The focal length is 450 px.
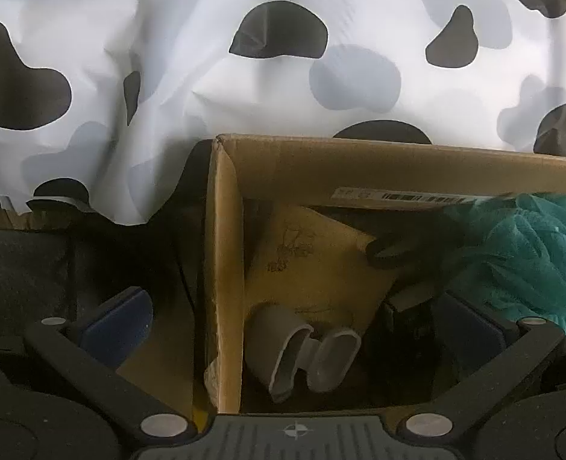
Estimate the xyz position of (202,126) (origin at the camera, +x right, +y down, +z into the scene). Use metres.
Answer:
(-0.041, -0.051, 0.218)

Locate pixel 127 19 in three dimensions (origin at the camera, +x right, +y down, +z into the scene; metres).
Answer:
(-0.075, -0.099, 0.188)

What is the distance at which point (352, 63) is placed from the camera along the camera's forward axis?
0.701ft

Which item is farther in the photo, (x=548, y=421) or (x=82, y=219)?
(x=82, y=219)

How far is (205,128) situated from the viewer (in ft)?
0.716

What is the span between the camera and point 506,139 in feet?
0.803

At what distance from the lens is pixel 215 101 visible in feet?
0.698

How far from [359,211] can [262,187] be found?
65mm

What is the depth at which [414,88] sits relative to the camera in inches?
8.85

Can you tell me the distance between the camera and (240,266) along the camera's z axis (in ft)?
0.795

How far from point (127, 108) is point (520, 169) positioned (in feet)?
0.649

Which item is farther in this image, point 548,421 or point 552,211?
point 552,211

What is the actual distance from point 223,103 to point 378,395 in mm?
213

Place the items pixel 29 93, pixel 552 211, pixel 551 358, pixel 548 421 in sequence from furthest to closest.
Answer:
pixel 552 211
pixel 29 93
pixel 551 358
pixel 548 421

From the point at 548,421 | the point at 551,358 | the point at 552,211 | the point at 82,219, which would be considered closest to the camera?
the point at 548,421

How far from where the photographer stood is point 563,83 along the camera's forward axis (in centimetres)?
24.0

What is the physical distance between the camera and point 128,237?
0.893 feet

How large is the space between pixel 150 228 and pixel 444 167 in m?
0.179

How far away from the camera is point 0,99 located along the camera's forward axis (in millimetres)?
192

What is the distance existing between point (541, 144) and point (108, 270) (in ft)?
0.932

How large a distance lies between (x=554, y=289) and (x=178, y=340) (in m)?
0.222

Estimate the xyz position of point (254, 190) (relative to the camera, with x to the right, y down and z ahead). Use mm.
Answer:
(-16, -21, 239)

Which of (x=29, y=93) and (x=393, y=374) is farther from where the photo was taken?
(x=393, y=374)
